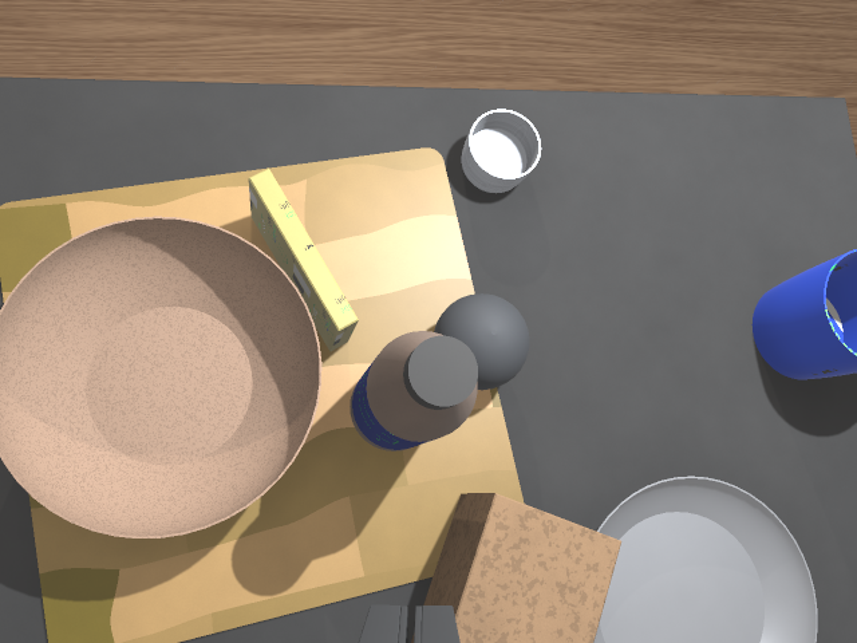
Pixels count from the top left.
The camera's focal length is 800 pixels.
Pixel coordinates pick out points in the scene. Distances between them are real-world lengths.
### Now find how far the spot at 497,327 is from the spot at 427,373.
4 inches.

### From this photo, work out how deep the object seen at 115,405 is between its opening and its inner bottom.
2 inches.

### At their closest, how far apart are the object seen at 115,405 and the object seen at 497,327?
3 inches.

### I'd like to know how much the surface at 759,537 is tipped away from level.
40°.

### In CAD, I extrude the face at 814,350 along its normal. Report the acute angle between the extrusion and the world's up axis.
89°.

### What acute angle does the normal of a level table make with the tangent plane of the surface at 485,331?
81°.

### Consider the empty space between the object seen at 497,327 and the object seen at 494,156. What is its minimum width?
3 inches.

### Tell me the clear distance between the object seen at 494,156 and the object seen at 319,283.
5 inches.

